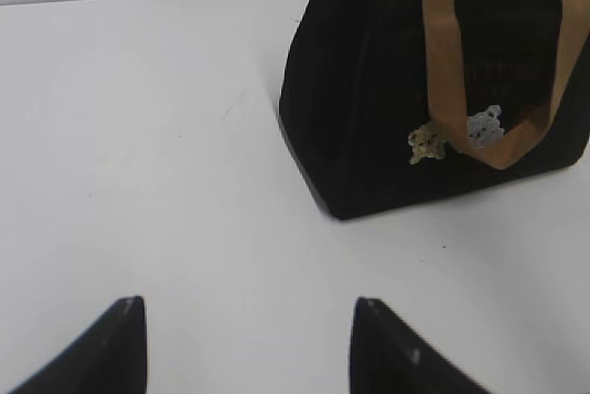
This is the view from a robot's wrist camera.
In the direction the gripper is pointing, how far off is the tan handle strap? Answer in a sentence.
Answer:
The tan handle strap is 278 millimeters ahead.
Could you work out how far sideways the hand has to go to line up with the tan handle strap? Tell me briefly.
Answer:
About 183 millimeters right, I think.
